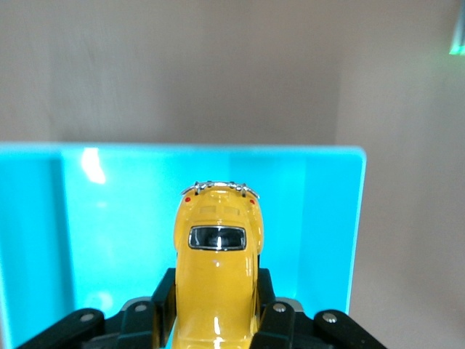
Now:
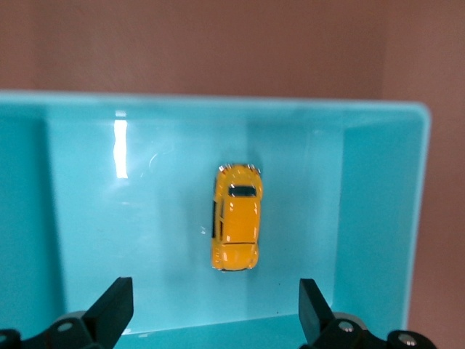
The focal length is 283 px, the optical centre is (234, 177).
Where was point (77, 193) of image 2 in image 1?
[86, 210]
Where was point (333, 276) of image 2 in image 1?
[296, 272]
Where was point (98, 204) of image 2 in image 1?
[104, 219]
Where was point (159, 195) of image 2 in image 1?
[156, 210]
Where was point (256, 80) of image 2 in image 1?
[237, 116]
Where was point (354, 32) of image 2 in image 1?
[315, 79]
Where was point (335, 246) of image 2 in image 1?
[298, 247]
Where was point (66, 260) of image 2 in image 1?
[76, 266]
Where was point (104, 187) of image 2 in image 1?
[110, 204]
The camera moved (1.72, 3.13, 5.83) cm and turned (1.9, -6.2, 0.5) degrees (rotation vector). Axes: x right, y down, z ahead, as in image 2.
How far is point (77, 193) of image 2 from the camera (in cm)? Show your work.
Match in image 1: (86, 210)
Lens distortion: small
Corrected for the turn = (86, 210) rotated by (-1.9, 6.2, -0.5) degrees = (123, 219)
Parallax in x = 123 - 77 = 46 px
Pixels from centre = 123 - 234 = -111 px
Depth = (focal length * move right - pixels from centre * move ahead) / parallax = (283 * 1.72 - (-111) * 5.83) / 46 = (486.76 - (-647.13)) / 46 = 1133.89 / 46 = 24.6 cm
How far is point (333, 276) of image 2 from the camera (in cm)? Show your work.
Match in image 1: (296, 272)
Lens distortion: small
Corrected for the turn = (296, 272) rotated by (-1.9, 6.2, -0.5) degrees = (331, 285)
Parallax in y = 285 - 276 = 9 px, too small to triangulate
Estimated depth ≈ 30.3 cm
